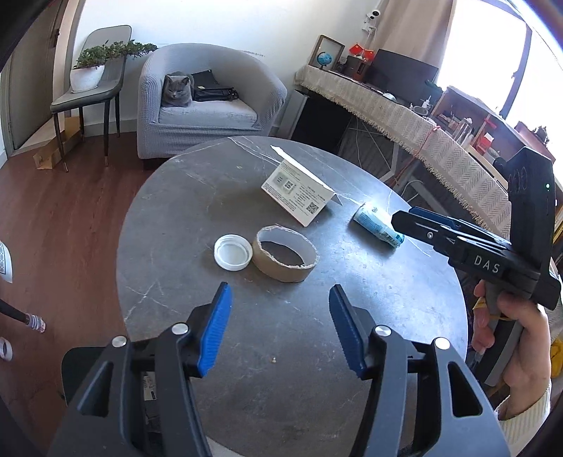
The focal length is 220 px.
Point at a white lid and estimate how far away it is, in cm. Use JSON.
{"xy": [233, 251], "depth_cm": 17.7}
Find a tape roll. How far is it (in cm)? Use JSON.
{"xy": [286, 237], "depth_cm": 19.5}
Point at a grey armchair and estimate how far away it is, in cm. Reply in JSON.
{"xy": [167, 132], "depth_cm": 79.6}
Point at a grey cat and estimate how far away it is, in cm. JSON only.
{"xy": [178, 84], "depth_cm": 65.4}
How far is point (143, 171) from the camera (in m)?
0.940
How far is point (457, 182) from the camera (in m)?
0.603
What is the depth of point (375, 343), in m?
0.069
